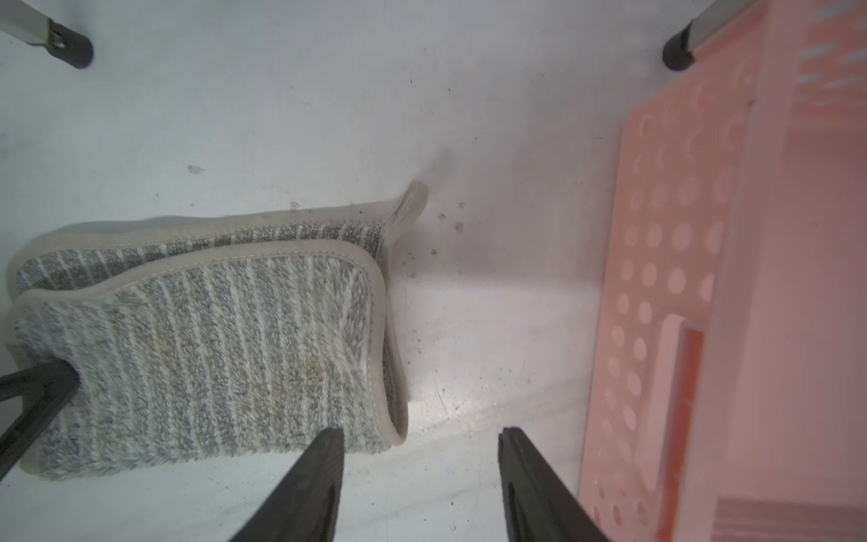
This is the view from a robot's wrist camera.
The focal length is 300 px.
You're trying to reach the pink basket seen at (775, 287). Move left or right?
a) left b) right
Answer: b
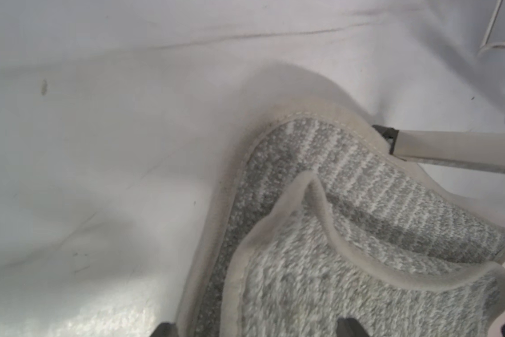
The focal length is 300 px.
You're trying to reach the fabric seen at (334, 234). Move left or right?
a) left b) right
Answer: b
